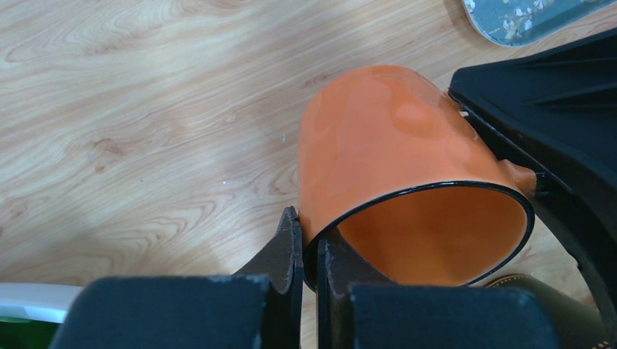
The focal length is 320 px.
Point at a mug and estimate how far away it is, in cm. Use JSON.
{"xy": [405, 183], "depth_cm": 9.4}
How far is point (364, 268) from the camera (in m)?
0.081
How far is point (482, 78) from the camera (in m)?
0.134
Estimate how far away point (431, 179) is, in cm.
9.3
